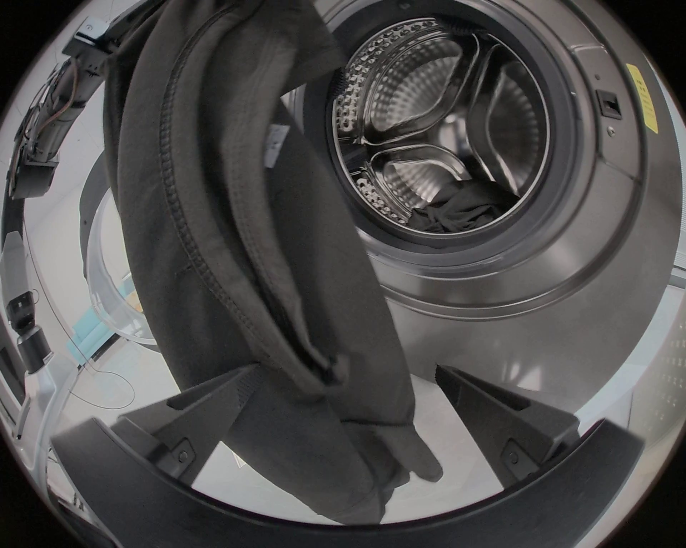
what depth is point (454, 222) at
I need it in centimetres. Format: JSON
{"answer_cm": 25}

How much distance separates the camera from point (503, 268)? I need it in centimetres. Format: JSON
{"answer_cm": 15}

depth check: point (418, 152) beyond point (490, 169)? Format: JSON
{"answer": true}

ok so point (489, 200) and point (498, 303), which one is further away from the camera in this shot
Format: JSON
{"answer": "point (489, 200)"}

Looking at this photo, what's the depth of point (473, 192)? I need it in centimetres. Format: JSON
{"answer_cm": 24}

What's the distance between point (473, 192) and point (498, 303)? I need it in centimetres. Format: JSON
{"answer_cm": 18}

